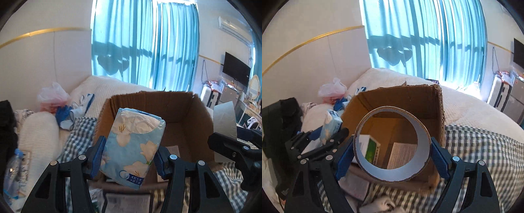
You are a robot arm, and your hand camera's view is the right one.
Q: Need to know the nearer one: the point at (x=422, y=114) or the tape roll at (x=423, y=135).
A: Pretty sure it's the tape roll at (x=423, y=135).
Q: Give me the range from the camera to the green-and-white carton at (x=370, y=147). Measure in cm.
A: I'd say 27 centimeters.
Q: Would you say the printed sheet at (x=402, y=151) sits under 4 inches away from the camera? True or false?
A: false
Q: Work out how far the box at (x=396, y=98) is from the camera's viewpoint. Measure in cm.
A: Looks like 29 centimeters.
